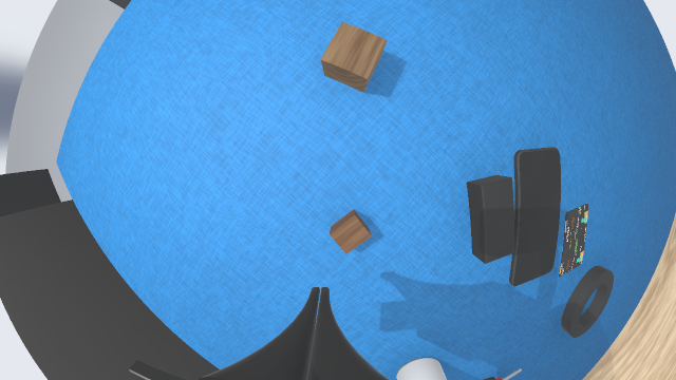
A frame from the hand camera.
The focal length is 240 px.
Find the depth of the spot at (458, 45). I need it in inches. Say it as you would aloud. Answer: seven inches
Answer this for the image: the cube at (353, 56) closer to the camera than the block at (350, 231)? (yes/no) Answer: yes
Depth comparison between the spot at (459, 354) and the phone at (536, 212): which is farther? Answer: the spot at (459, 354)
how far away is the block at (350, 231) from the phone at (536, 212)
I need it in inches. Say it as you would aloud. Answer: seven inches
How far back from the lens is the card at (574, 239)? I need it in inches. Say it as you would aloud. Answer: seven inches
